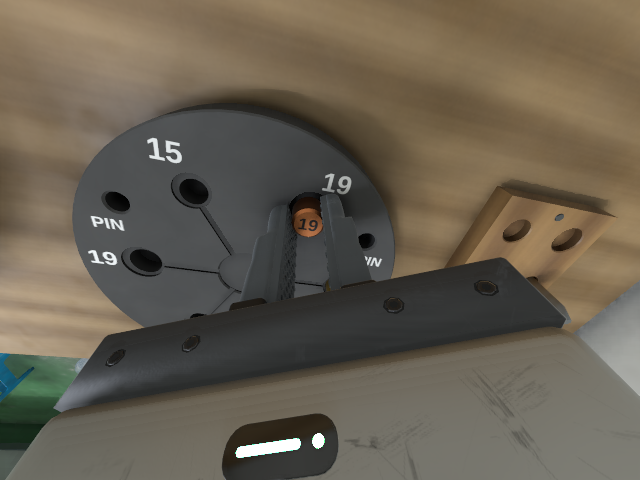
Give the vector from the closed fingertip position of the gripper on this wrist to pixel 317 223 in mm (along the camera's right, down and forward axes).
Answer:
(6, 6, -10)

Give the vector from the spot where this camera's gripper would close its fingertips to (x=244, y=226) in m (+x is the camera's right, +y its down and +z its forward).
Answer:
(-0.039, 0.007, 0.005)

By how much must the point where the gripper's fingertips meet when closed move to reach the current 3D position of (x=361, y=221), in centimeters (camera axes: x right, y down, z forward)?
(3.3, 0.4, 0.8)

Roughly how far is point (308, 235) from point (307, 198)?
0.85 inches

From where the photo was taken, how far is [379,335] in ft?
0.176

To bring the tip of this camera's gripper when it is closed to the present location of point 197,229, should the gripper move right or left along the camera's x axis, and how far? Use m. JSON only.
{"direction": "left", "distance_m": 0.068}

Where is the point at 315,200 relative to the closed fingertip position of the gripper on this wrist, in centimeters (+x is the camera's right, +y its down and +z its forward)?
(0.4, -0.8, -0.3)

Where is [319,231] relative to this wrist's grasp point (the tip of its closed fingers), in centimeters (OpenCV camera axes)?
(0.7, 1.0, -0.6)

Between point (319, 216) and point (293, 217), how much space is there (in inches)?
0.57

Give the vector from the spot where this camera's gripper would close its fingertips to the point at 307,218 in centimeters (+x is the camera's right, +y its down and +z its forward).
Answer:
(0.0, 0.3, -1.1)

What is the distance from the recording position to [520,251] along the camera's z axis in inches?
7.59

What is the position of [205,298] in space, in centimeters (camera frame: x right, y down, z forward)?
(-8.6, 4.4, 19.1)

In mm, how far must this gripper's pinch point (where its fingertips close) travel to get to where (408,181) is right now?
74

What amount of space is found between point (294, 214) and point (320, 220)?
0.015 metres

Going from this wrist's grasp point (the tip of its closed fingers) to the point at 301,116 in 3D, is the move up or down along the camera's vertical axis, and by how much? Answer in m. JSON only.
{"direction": "up", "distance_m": 0.056}

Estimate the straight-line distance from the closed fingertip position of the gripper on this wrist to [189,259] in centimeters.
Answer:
8.6

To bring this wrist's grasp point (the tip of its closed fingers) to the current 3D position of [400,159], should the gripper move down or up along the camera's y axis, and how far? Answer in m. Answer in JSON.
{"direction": "up", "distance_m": 0.037}

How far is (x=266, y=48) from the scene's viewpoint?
12.8 centimetres

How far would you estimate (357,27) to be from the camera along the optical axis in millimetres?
125

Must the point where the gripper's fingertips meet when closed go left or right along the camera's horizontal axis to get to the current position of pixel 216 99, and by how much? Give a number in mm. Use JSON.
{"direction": "left", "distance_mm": 49}
